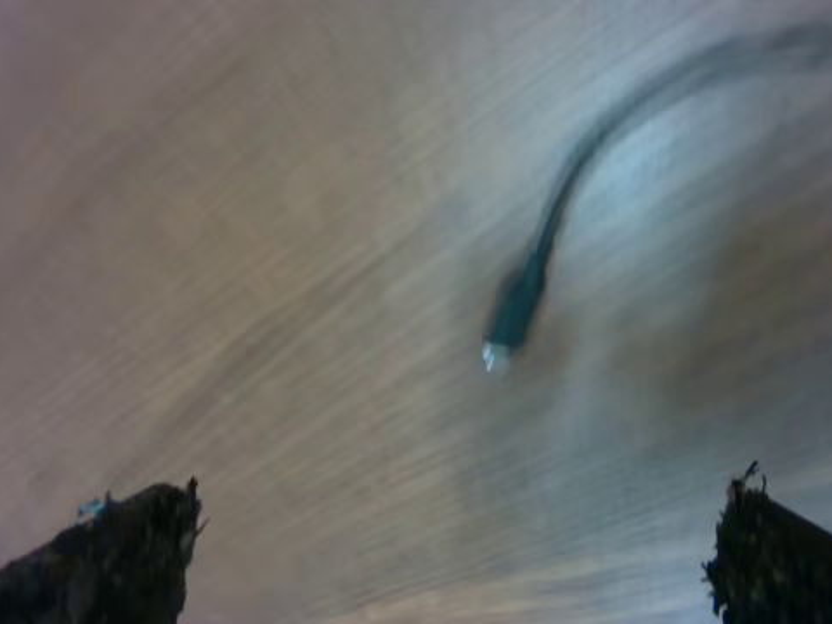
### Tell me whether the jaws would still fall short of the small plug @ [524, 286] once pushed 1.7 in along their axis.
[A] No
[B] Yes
[B] Yes

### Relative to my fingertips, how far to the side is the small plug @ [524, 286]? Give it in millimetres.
19 mm right

